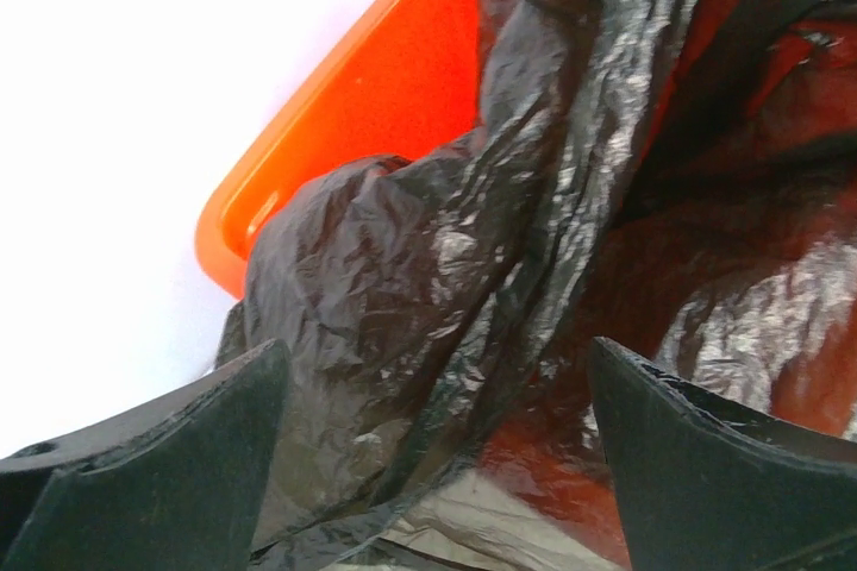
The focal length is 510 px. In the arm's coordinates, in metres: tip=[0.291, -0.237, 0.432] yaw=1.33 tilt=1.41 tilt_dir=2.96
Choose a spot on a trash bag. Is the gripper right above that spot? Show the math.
Trash bag: pixel (688, 262)
Where the gripper would land: (438, 348)
Gap right in the picture ≈ 0.081 m
Gap up in the picture ≈ 0.045 m
Picture right, in the arm's axes = (cos(yaw), sin(yaw)) = (cos(1.33), sin(1.33)) = (0.238, 0.971)
Picture up, in the arm's axes = (-sin(yaw), cos(yaw)) = (-0.971, 0.238)
Move = gap right × picture right + gap up × picture up = 0.081 × (0.238, 0.971) + 0.045 × (-0.971, 0.238) = (-0.024, 0.089) m
New position = tip + move = (0.291, -0.237) + (-0.024, 0.089) = (0.267, -0.148) m
Length of the move = √((-0.024)² + 0.089²) = 0.092 m
Lined up (within 0.02 m)? 0.092 ≥ 0.02, so no
